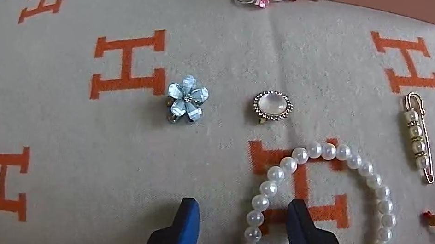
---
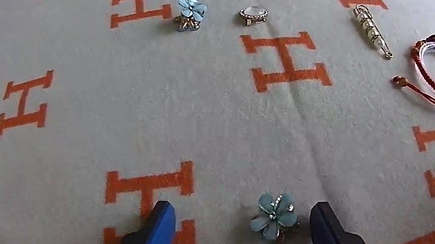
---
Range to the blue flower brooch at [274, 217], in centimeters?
Somewhere near 12.2 cm.
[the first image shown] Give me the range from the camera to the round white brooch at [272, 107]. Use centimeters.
That's 13.9 cm.
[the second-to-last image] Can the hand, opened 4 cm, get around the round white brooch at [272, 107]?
yes
